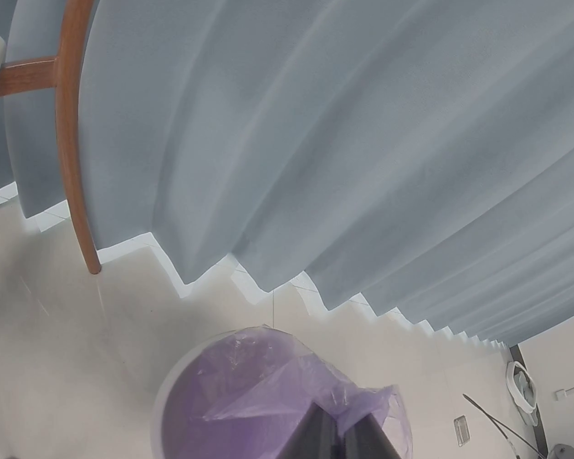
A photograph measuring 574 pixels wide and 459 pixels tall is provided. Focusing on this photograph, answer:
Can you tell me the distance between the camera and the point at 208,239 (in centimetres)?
44.3

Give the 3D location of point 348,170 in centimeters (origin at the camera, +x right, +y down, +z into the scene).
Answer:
(9.1, -9.1, 35.5)

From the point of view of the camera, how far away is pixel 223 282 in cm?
56.5

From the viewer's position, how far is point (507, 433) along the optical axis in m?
0.62

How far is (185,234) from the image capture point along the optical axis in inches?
17.67

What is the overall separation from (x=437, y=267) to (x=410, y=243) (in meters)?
0.17

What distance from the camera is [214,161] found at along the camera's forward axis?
0.34 metres

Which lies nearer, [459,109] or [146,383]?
[459,109]

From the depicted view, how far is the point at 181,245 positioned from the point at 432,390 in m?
0.93

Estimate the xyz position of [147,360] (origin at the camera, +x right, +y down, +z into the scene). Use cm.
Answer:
(-26.7, 22.4, 37.0)

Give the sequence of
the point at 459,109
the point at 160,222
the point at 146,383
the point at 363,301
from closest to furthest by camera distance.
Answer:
the point at 459,109 < the point at 146,383 < the point at 160,222 < the point at 363,301

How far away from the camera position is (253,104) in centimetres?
27.8

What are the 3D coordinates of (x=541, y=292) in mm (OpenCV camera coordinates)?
(1048, 212, 603)

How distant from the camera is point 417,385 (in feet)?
2.00

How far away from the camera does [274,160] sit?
0.37m

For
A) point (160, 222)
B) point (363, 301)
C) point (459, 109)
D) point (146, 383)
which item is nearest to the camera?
point (459, 109)

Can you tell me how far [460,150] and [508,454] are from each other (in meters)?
1.56

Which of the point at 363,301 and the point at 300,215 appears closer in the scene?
the point at 300,215

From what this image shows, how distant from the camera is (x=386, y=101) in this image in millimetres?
279

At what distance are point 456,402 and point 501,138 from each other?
0.99m

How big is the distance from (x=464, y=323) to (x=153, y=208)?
123.8cm

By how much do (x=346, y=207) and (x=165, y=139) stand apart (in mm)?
308

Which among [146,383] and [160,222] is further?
[160,222]
